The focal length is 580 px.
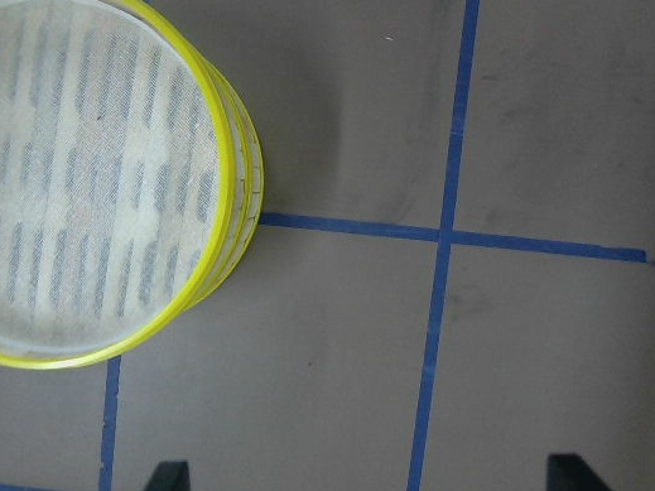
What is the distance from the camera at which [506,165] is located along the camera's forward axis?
1.434ft

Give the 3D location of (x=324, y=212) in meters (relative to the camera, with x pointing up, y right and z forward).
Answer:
(0.025, -0.002, 0.442)

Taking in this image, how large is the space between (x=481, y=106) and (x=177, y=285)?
10.00 inches

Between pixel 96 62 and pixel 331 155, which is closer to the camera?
pixel 96 62

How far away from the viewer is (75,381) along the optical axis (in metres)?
0.46

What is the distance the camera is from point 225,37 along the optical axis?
1.409 ft

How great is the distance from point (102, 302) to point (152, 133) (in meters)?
0.11

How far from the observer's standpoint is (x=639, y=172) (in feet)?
1.43

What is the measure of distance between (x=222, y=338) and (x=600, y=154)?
0.32m

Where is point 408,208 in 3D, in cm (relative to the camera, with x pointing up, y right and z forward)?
(2.8, 6.1, 44.1)

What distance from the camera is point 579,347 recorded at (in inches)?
17.72

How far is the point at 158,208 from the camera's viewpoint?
1.170 feet

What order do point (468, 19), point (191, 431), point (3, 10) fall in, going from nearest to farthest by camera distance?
point (3, 10) < point (468, 19) < point (191, 431)

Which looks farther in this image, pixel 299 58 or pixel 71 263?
pixel 299 58

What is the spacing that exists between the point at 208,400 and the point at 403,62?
298 millimetres

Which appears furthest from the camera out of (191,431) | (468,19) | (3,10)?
(191,431)

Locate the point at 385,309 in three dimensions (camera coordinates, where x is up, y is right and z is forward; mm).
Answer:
(-50, 45, 448)

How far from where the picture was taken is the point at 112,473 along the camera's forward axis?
1.517ft

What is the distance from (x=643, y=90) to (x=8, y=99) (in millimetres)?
433

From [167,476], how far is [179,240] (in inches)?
9.34

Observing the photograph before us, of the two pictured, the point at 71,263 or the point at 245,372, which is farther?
the point at 245,372

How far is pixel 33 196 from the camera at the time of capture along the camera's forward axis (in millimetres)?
357

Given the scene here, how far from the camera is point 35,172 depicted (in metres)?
0.35
